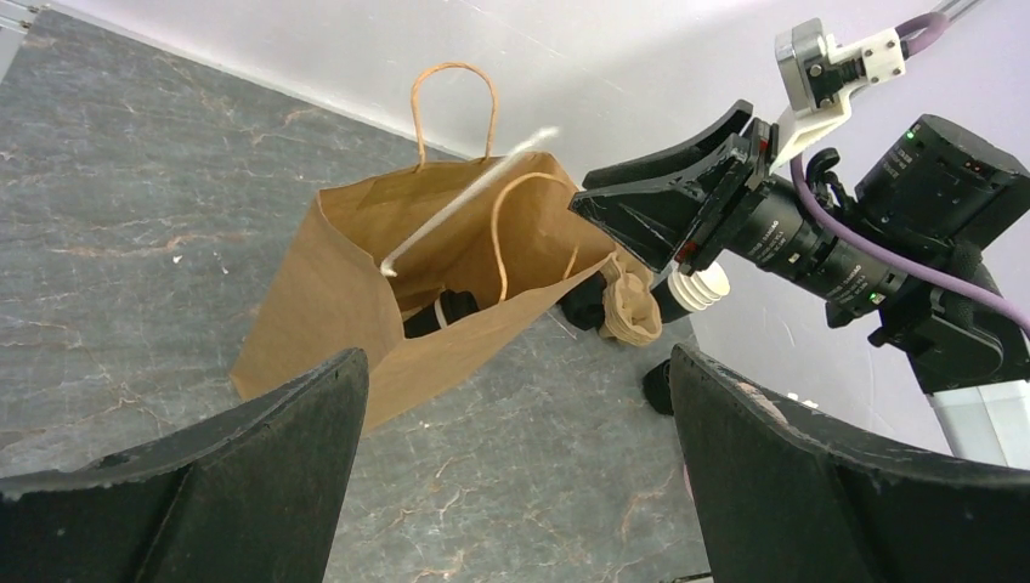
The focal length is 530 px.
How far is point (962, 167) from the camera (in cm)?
26.6
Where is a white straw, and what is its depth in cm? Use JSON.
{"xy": [545, 132], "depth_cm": 95.6}
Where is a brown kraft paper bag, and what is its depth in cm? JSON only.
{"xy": [334, 306], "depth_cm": 37.3}
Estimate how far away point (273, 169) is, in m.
0.70
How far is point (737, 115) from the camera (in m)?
0.33
